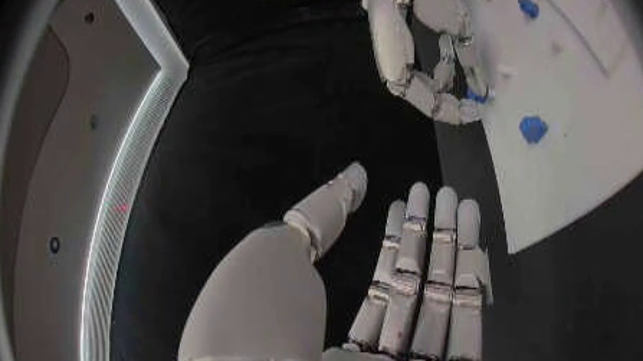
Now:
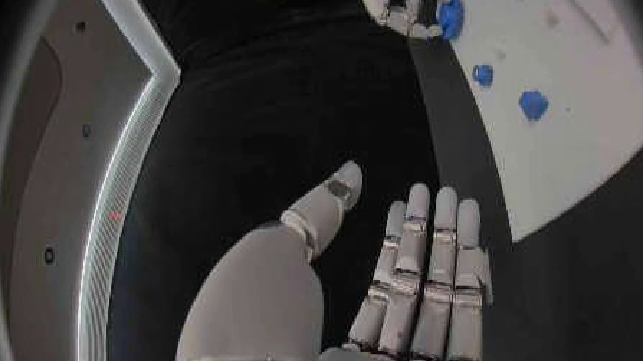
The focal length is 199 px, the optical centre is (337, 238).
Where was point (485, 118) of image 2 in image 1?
[488, 135]
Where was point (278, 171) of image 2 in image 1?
[284, 171]
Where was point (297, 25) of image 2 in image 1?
[305, 24]
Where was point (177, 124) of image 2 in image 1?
[184, 118]
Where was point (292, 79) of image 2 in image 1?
[300, 79]
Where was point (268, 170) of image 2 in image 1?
[274, 169]
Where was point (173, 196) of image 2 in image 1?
[179, 190]
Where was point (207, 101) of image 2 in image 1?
[215, 97]
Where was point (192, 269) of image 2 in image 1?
[196, 263]
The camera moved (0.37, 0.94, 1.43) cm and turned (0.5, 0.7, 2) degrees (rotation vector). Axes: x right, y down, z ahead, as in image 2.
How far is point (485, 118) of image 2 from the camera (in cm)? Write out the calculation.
Match in image 1: (488, 135)
Lens distortion: too large to triangulate
Depth by eye ≈ 20.7 cm
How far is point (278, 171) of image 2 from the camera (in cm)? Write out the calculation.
Match in image 1: (284, 171)
Lens distortion: too large to triangulate
Depth by eye ≈ 78.8 cm
